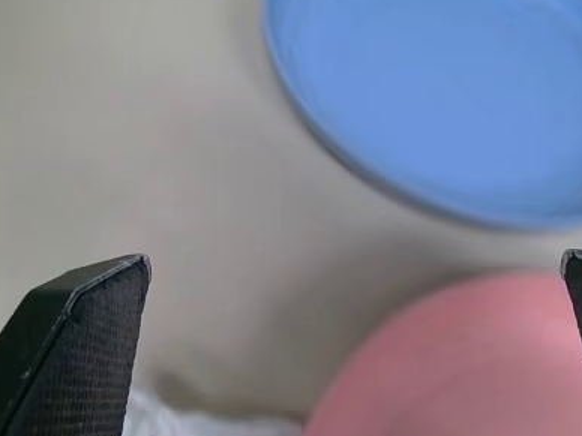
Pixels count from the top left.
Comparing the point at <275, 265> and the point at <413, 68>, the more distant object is the point at <413, 68>.
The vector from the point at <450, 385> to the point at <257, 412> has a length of 6.6 cm.
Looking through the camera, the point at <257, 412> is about 18.2 cm away.
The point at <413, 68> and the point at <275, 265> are 12.7 cm apart.
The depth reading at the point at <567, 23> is 31.3 cm.
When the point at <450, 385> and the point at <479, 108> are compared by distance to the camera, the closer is the point at <450, 385>.
